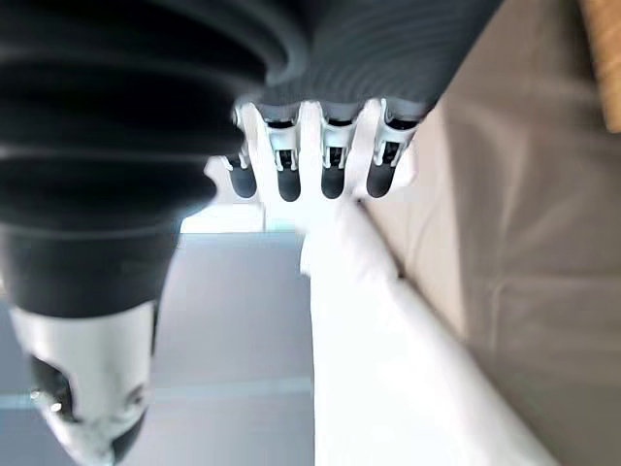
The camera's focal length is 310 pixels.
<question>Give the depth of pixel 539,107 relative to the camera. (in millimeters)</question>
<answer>409</answer>
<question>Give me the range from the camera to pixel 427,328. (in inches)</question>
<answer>15.9</answer>
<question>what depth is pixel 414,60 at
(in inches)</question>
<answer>3.0</answer>
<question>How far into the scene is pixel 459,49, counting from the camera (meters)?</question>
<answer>0.074</answer>
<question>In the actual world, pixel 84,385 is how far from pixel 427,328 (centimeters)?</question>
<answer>41.1</answer>
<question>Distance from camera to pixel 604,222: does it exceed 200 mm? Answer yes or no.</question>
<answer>yes</answer>
